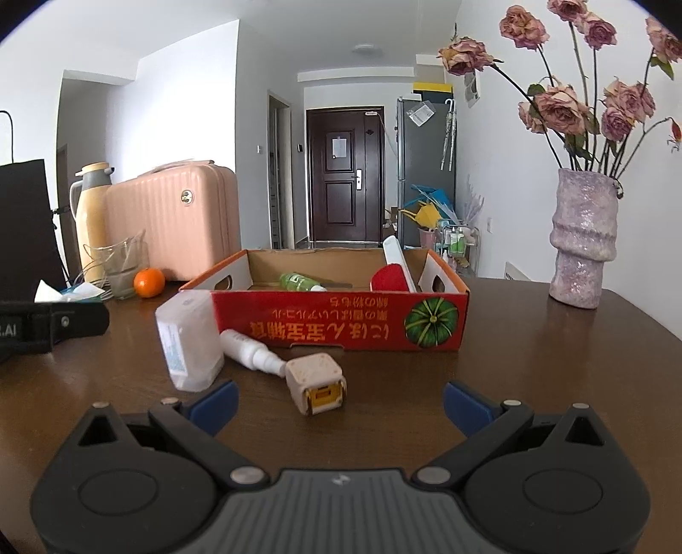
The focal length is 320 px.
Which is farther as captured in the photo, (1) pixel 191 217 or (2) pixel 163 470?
(1) pixel 191 217

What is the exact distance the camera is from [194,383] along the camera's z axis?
0.903 feet

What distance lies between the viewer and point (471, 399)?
0.11 m

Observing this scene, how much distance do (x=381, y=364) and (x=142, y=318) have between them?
385mm

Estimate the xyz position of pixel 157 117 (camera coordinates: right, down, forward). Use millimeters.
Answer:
(-1922, -1982, 2443)

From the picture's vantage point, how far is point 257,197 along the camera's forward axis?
3166mm

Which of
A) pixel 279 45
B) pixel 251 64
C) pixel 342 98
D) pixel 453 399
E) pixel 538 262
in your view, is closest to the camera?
pixel 453 399

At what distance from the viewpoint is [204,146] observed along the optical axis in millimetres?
2519

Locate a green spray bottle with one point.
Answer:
(301, 282)

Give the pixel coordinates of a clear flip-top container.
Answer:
[188, 343]

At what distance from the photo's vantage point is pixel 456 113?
2421mm

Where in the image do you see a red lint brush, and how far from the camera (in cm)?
[394, 273], 41.1 cm

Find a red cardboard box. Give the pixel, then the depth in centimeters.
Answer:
[337,318], 33.6 centimeters

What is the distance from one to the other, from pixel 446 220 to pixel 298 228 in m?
2.74

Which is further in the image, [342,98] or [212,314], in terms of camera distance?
[342,98]

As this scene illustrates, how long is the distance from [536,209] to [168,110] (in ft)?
10.86

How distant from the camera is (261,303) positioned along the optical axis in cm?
33.5

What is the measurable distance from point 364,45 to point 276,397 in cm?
407.8

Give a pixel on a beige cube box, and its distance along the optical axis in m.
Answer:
(316, 377), 0.251 m

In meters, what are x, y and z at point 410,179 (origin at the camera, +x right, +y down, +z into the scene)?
(0.658, -1.235, 2.838)

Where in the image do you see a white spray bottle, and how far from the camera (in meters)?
[252, 352], 0.306 meters

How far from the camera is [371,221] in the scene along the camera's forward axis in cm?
474.2

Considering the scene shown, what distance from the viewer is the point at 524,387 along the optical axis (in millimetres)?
273
